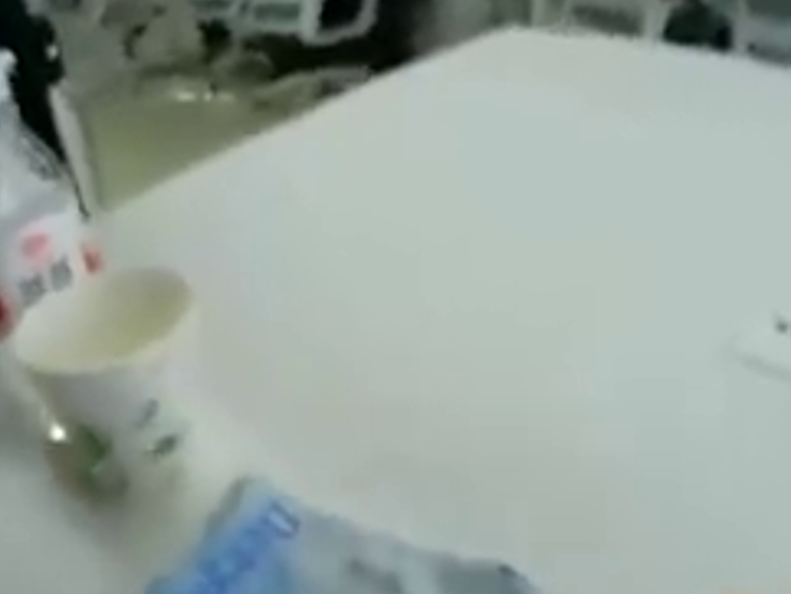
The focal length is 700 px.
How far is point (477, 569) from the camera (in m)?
0.214
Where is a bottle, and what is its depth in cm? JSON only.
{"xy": [21, 244], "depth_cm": 26.1}
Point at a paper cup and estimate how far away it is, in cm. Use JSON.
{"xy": [103, 339], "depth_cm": 26.1}
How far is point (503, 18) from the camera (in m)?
3.331
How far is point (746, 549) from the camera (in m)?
0.205
